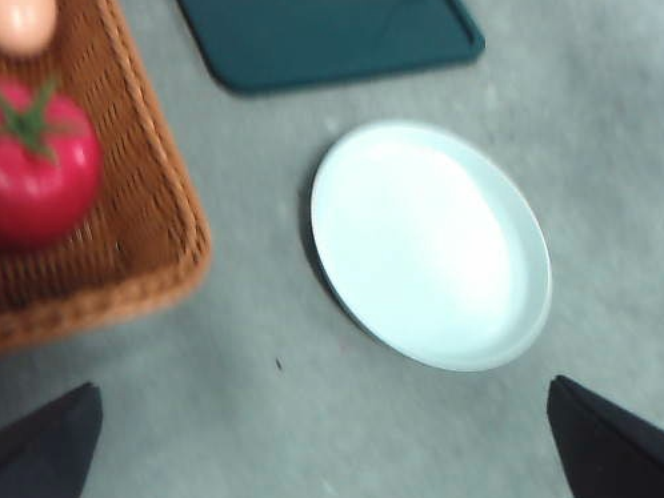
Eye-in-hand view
How far is the tomato at x=6, y=171 from me, looking through this camera? A rough figure will do.
Answer: 266 mm.
Measure how far the tomato at x=6, y=171 and the pale egg at x=18, y=5 are from each other. A rough figure will do.
Answer: 134 mm.
Which is more close to camera, point x=215, y=473 or point x=414, y=205?
Answer: Point x=215, y=473.
depth check: the pale egg at x=18, y=5 vs point x=296, y=212, which is farther
Answer: Point x=296, y=212.
Determine whether point x=115, y=12 is positioned farther from the camera than point x=495, y=406.
Answer: Nope.
Quick one: depth of point x=340, y=253? A rough figure will do.
Answer: 403 mm.
Point x=350, y=83 — depth? A rough figure will do.
Answer: 484 mm.
